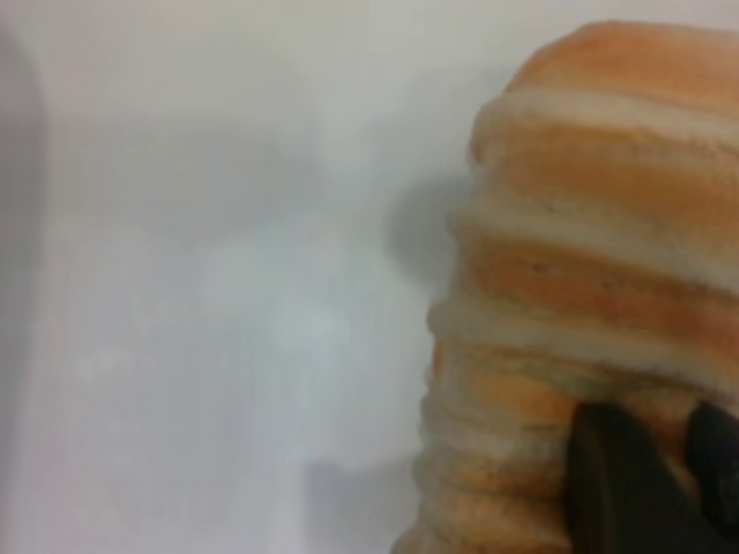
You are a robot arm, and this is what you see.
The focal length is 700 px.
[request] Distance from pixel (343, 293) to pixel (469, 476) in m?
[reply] 0.066 meters
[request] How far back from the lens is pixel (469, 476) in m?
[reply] 0.117 meters
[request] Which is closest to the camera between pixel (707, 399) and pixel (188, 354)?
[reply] pixel (707, 399)
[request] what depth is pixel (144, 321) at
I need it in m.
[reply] 0.173 meters
